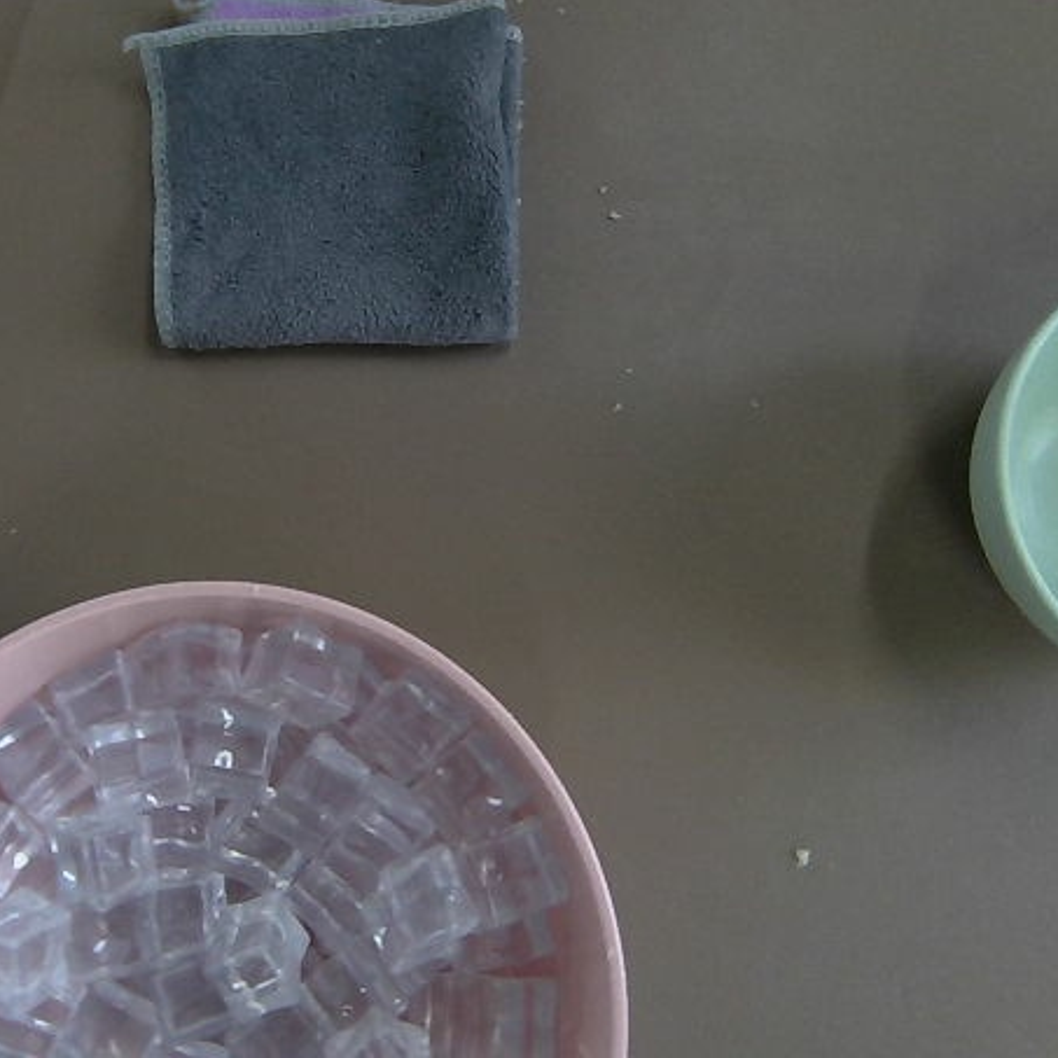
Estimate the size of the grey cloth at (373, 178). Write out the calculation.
Physical size ≈ 12.5 cm
Edge pixels: (156, 197), (517, 167)
Size in pixels = √((517 - 156)² + (197 - 167)²) = 362 px
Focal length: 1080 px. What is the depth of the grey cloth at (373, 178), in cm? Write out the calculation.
Distance = focal length × physical size / size in pixels = 1080 × 12.5 / 362 = 37.3 cm
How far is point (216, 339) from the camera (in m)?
0.36
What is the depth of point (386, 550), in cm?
36.5
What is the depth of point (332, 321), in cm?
36.1
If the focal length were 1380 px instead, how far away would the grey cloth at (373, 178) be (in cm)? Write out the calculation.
Distance = focal length × physical size / size in pixels = 1380 × 12.5 / 362 = 47.7 cm
